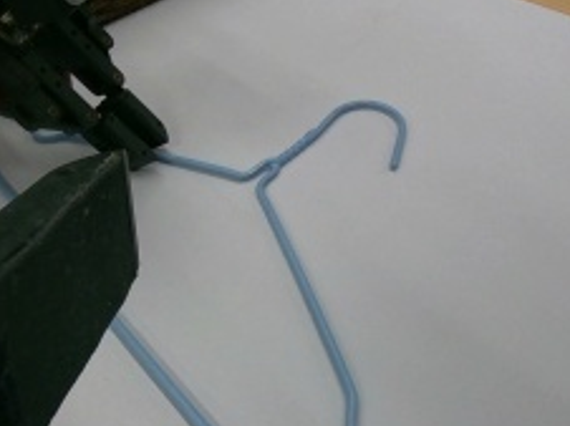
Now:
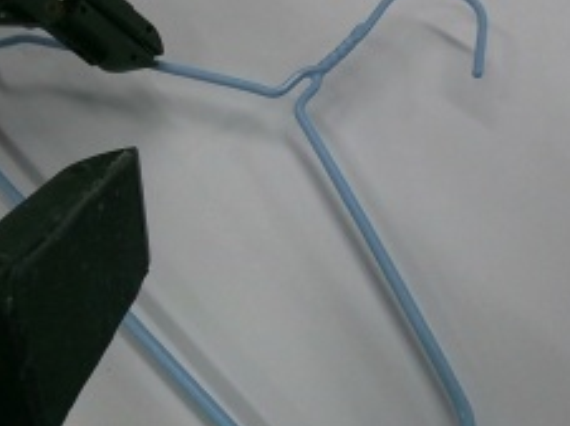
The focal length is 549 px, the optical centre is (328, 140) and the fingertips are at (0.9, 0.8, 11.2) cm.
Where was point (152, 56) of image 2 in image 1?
[148, 150]
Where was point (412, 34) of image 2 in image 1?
[349, 137]
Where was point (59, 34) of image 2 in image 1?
[92, 136]
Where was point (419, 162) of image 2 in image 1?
[352, 229]
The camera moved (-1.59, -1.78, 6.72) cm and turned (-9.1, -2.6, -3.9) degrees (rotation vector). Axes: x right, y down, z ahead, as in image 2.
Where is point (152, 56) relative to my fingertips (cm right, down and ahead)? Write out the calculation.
In image 1: (148, 150)
Lens distortion: too large to triangulate
Depth ≈ 22.9 cm
Right of the camera = (x − centre x) × depth ÷ focal length = (152 − 328) × 22.9 ÷ 549 = -7.3 cm
Down from the camera = (y − centre y) × depth ÷ focal length = (56 − 140) × 22.9 ÷ 549 = -3.5 cm
From the fingertips = (right, down, depth) − fingertips = (-7.3, -3.5, 22.9) − (0.9, 0.8, 11.2) = (-8.2, -4.3, 11.7) cm
Between the fingers? no
